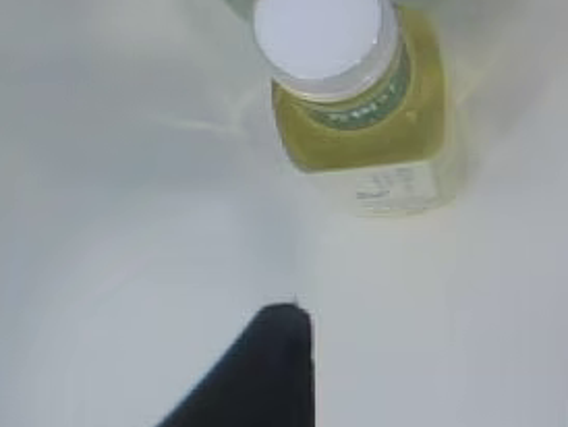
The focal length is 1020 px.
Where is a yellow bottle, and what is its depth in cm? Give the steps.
Location: (365, 123)
Edges: (274, 104), (441, 65)
Apparent size = √((441 − 274)² + (104 − 65)²) = 171 px
True size ≈ 5.9 cm
Distance = focal length × true size ÷ apparent size = 1020 × 5.9 ÷ 171 = 35.2 cm
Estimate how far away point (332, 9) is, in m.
0.286
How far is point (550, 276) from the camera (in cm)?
46.4
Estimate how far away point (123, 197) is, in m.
0.492
